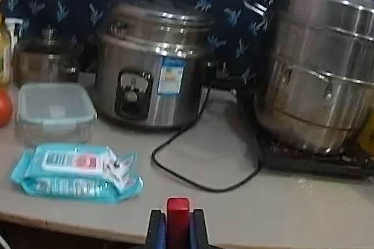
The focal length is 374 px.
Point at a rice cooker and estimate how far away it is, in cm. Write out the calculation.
Location: (152, 69)
Opposite edges: (146, 130), (155, 3)
Size in pixels = sqrt((155 - 146)^2 + (130 - 3)^2) = 127 px
Real size: about 25.9 cm
Distance from the camera = focal length * real size / size in pixels = 374 * 25.9 / 127 = 76.3 cm
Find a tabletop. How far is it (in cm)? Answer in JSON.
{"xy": [298, 214], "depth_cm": 60.5}
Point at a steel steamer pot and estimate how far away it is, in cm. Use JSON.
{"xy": [328, 69], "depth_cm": 64.5}
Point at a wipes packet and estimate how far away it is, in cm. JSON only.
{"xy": [79, 172], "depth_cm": 54.8}
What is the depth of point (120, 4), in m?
0.732
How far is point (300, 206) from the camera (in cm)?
63.1
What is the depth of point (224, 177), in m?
0.684
